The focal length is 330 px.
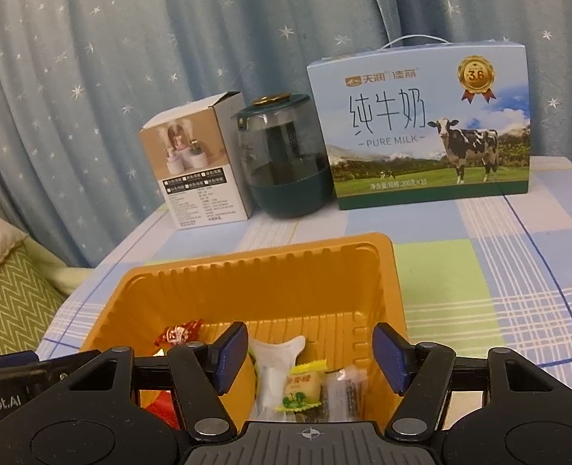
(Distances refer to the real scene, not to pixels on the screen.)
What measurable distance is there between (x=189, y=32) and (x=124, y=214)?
54.3 cm

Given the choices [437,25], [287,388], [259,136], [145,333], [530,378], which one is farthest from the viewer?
[437,25]

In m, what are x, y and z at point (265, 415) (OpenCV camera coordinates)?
(-0.016, 0.126, 0.208)

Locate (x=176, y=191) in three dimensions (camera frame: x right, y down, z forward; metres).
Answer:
(-0.176, -0.067, 0.521)

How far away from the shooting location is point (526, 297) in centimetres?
24.7

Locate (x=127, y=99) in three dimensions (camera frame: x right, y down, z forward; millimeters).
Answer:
(-386, -322, 707)

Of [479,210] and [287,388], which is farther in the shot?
[479,210]

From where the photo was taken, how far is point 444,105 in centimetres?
35.7

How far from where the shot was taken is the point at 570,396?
4.9 cm

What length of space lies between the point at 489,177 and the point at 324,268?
0.908ft

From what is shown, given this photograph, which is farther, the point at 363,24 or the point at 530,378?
the point at 363,24

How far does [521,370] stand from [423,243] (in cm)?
30.7

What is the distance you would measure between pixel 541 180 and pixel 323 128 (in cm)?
33.7

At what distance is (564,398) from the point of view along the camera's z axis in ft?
0.160

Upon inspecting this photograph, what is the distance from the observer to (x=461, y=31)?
42.3 cm

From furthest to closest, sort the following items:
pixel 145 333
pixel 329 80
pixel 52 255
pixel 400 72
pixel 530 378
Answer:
pixel 52 255
pixel 329 80
pixel 400 72
pixel 145 333
pixel 530 378

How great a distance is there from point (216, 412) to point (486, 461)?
0.052 meters

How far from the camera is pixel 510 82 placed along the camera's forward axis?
31.3 cm

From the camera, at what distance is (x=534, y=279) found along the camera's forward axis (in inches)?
10.16

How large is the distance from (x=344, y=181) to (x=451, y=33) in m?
0.325

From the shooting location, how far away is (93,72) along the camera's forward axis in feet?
2.246

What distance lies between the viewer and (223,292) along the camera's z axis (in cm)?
31.6
